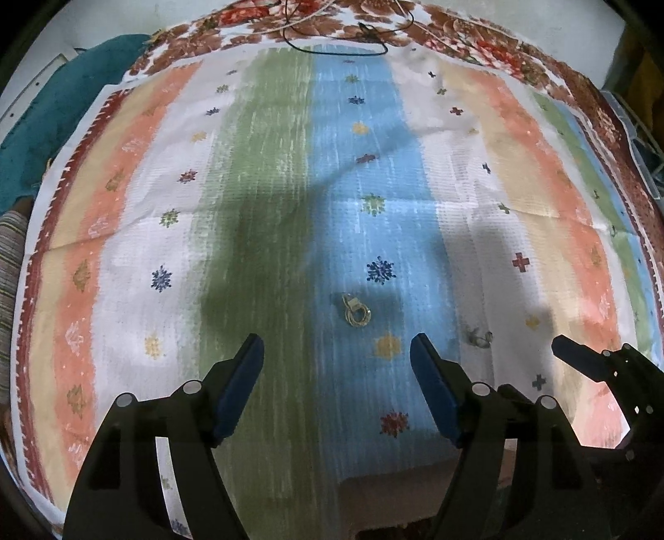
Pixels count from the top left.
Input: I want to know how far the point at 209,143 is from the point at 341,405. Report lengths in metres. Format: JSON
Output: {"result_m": 0.291}
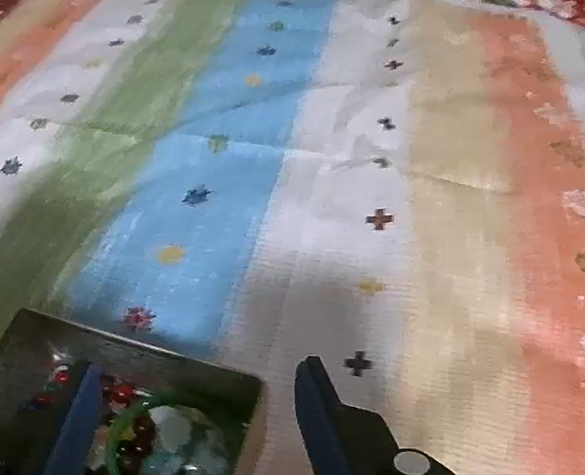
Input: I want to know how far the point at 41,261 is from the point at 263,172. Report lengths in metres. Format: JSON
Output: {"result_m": 0.187}
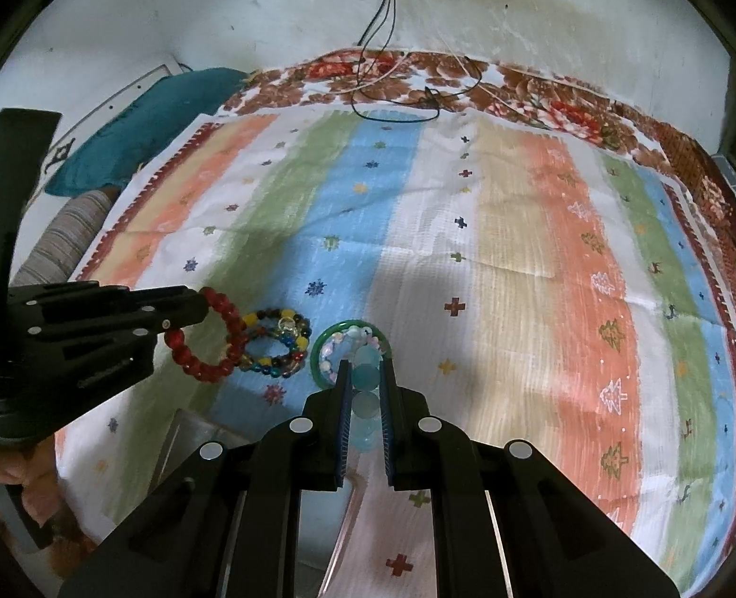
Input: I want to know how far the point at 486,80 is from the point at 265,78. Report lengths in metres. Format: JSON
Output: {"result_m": 0.660}
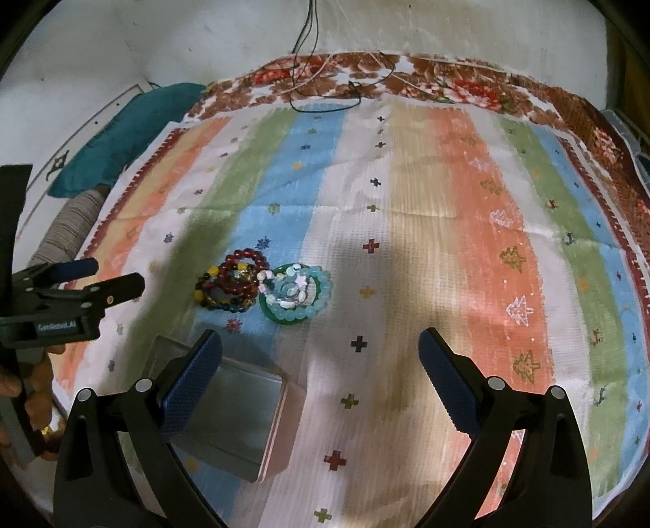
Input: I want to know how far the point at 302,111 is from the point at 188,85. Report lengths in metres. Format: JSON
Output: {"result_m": 0.610}
